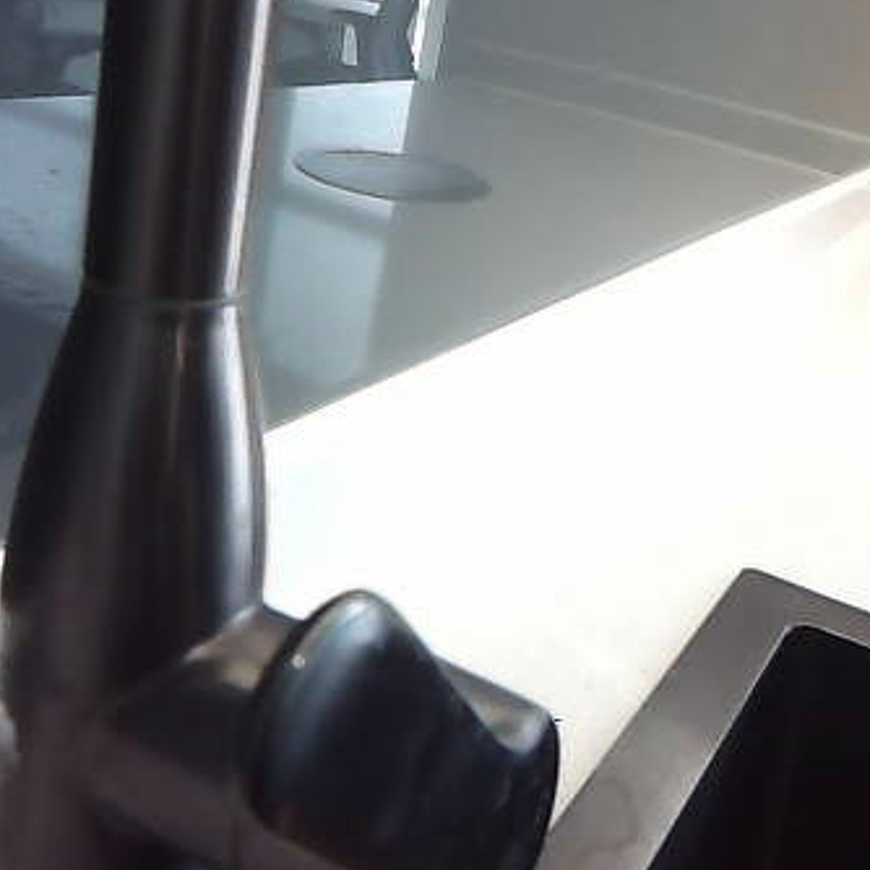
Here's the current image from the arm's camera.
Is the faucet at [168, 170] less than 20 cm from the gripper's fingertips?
Yes
